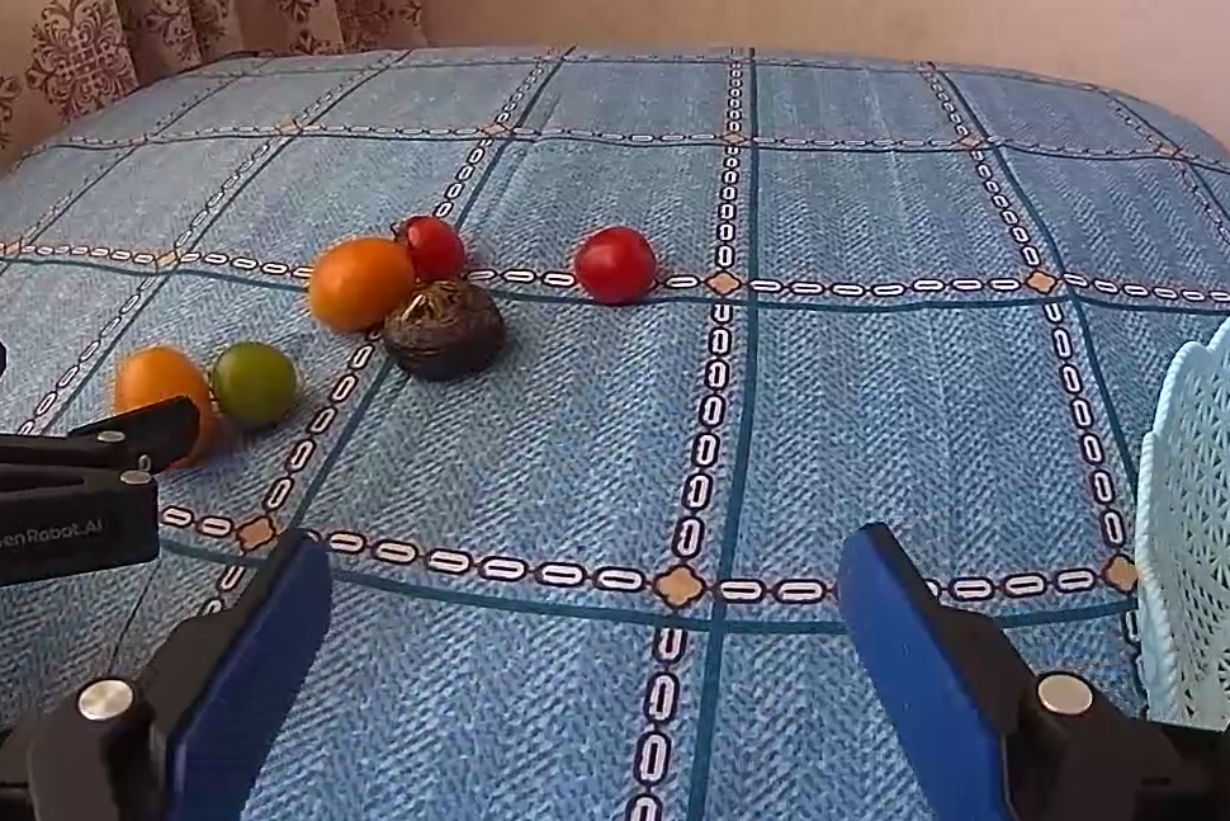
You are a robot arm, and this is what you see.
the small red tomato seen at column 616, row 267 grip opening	1.1 in.
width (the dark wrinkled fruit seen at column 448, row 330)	1.5 in.
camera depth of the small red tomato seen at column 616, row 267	11.0 in.
